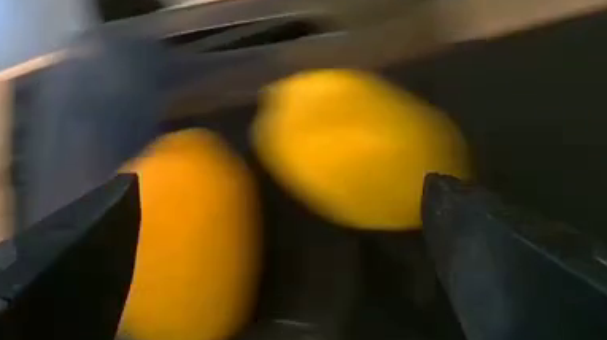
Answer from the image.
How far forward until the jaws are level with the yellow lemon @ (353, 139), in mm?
about 50 millimetres
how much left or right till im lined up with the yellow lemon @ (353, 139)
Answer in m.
right 0.026 metres
